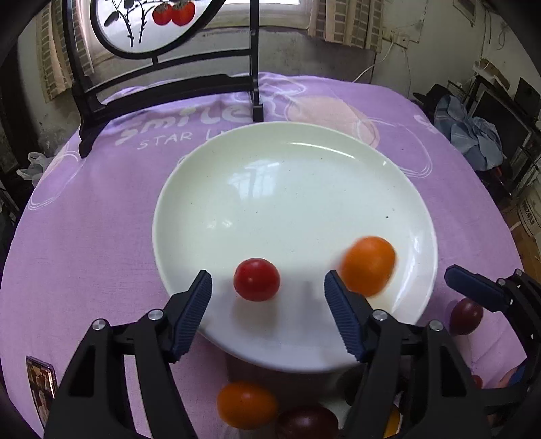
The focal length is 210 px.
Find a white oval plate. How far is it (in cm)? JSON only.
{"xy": [288, 194], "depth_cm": 20.7}
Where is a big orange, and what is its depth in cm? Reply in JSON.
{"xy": [367, 265], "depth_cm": 13.2}
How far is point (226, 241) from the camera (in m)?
0.175
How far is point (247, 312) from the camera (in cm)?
14.0
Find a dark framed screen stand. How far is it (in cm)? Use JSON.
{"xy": [177, 90], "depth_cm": 29.4}
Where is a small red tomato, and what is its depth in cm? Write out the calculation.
Pixel: (256, 279)
Opposite edges: (233, 279), (279, 279)
Span in pixels = 279 - 233 = 46 px
Physical span ≈ 3.1 cm
Depth = focal length * physical span / span in pixels = 210 * 3.1 / 46 = 14.2 cm
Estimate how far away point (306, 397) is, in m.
0.108
